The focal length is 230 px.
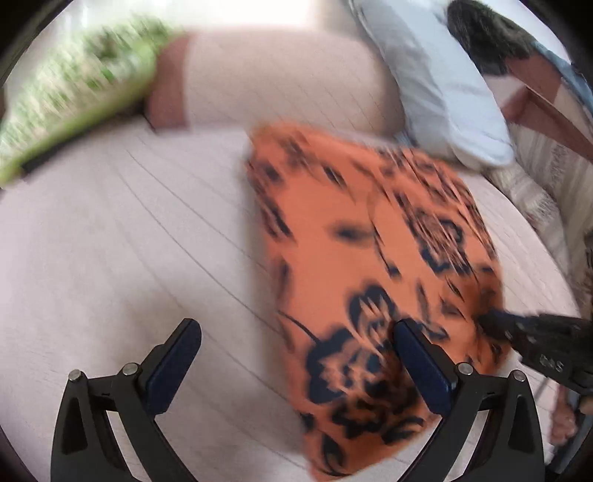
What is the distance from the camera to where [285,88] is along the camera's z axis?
0.327m

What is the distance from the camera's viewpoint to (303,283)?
0.379 feet

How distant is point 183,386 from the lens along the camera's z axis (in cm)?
11.6

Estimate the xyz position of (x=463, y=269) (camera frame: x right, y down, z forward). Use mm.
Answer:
(137, 12, 150)

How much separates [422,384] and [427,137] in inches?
15.61

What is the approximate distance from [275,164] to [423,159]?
0.172 meters

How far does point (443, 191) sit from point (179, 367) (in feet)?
0.841

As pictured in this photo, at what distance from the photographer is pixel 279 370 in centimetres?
13.5

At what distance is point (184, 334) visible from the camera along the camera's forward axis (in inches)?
3.55

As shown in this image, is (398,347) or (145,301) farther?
(145,301)

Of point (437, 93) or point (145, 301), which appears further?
point (437, 93)

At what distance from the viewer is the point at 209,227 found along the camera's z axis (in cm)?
19.6

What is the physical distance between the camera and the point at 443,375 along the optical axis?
6.2 centimetres

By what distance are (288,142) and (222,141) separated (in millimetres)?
168

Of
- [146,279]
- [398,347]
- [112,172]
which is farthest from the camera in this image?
[112,172]

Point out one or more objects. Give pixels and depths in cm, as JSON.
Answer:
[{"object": "orange floral garment", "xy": [355, 259], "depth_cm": 12.6}]

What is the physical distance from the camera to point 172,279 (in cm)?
16.0

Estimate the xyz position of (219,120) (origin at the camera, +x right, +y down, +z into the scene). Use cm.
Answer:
(-14.1, -24.5, 34.7)
